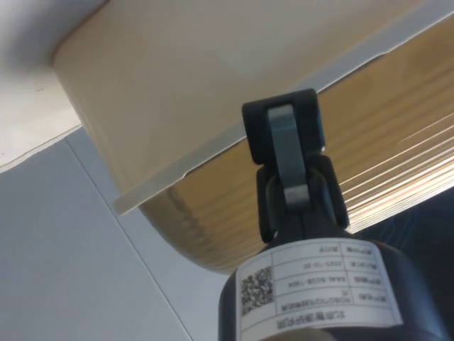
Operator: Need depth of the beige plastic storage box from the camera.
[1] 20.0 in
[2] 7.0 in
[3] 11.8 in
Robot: [3]
